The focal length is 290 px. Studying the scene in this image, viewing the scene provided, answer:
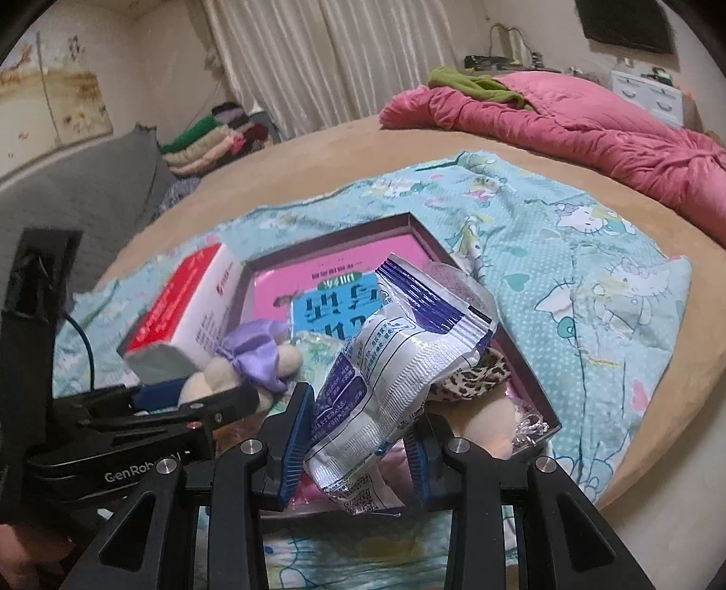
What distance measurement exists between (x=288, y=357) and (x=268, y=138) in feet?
8.588

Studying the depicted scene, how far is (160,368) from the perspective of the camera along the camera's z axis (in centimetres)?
20.6

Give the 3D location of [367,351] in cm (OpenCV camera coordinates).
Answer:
(0.1, 1.9, 9.5)

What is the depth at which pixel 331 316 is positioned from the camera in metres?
0.288

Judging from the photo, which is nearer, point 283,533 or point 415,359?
point 415,359

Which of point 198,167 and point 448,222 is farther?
point 198,167

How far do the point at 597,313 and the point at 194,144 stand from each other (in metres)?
2.151

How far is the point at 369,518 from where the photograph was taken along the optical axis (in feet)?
0.455

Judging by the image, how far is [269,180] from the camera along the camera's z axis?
0.841 metres

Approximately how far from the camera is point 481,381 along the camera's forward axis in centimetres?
13.7

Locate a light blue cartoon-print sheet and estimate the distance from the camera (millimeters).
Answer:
[600, 285], 220 millimeters

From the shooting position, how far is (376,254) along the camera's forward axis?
0.352 meters

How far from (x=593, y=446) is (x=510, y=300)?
0.493ft

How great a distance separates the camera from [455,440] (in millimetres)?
76

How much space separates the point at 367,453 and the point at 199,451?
0.071 meters

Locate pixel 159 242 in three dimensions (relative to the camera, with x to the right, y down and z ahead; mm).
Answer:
(-622, -171, 730)

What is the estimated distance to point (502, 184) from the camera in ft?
1.327

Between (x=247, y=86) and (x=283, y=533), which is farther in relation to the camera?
(x=247, y=86)
